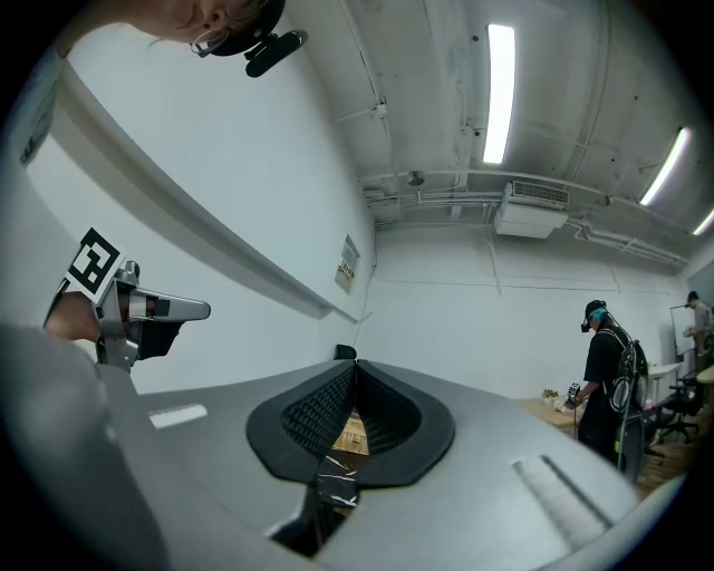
Operator: Which sits further from the lens, pixel column 455, row 270 or pixel column 324, row 239? Answer in a sentence.
Robot: Of pixel column 324, row 239 and pixel column 455, row 270, the camera is farther from pixel column 455, row 270.
Operator: how far away is pixel column 327, row 164 from the camera in this shot
No need to be exact. Answer in a sentence.
Robot: Pixel column 327, row 164 lies at roughly 1.3 metres from the camera.
Operator: Depth ordering question: pixel column 312, row 268 in front of pixel column 388, row 156 relative to the camera?
Robot: Yes.
Operator: So how far is pixel column 455, row 270 from pixel column 289, row 331? No need to be exact. Answer in a sentence.
Robot: The distance of pixel column 455, row 270 from pixel column 289, row 331 is about 2.1 metres.
Operator: Determine the distance from pixel column 296, row 247 to pixel column 388, row 156. No need to be exact. Answer in a sentence.
Robot: From pixel column 296, row 247 to pixel column 388, row 156 it is 1.5 metres.
Operator: distance camera pixel column 289, row 331
No need to be exact. Answer in a sentence.
Robot: Pixel column 289, row 331 is at a depth of 1.2 metres.
Operator: How far do you reckon pixel column 324, row 239 is from pixel column 312, row 268? No need to be exact. Answer in a sentence.
Robot: Pixel column 324, row 239 and pixel column 312, row 268 are 0.3 metres apart.
